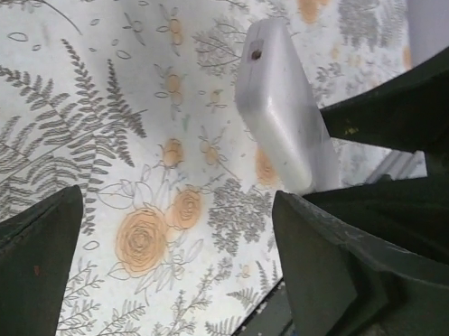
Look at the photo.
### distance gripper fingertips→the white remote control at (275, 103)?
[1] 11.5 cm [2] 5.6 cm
[2]

